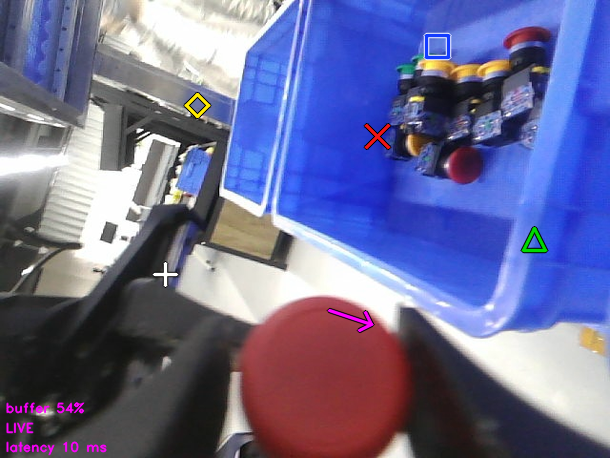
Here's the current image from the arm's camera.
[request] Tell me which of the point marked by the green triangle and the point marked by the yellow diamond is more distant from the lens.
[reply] the point marked by the yellow diamond
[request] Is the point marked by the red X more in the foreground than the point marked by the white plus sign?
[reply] no
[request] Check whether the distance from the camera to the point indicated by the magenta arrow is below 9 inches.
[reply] yes
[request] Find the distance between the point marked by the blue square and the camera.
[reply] about 23.3 inches
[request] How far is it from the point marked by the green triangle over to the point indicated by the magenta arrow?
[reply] about 5.4 inches
